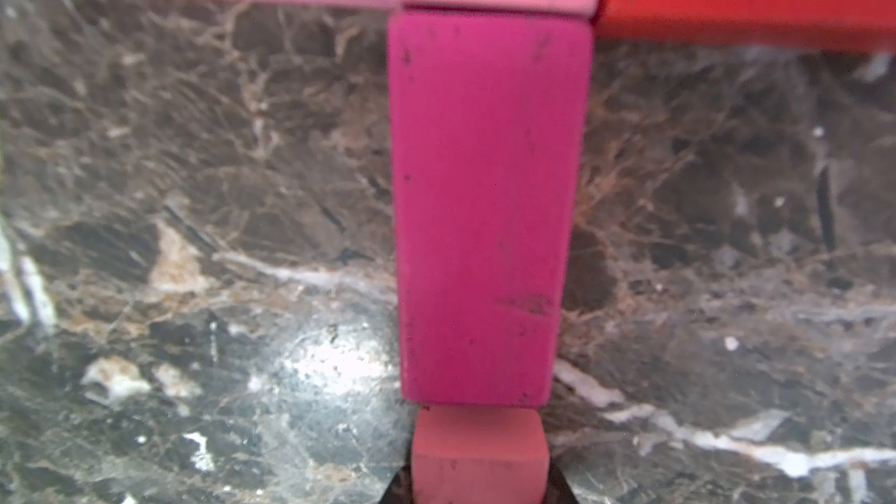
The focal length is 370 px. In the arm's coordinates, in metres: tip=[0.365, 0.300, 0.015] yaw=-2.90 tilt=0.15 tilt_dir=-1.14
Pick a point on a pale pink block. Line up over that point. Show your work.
Pale pink block: pixel (480, 449)
Where the gripper would land: (475, 480)
Gap right in the image: about 0.001 m
Gap up in the image: about 0.019 m
Image right, in the arm's axes = (cos(yaw), sin(yaw)) = (cos(-2.90), sin(-2.90)) = (-0.971, -0.239)
Image up, in the arm's axes = (-sin(yaw), cos(yaw)) = (0.239, -0.971)
Move = gap right * image right + gap up * image up = 0.001 * (-0.971, -0.239) + 0.019 * (0.239, -0.971) = (0.004, -0.019) m
Target = tip + move = (0.365, 0.300) + (0.004, -0.019) = (0.369, 0.281) m
Length of the move = sqrt(0.004^2 + (-0.019)^2) = 0.019 m
Already lined up (within 0.02 m)? 0.019 < 0.02, so yes
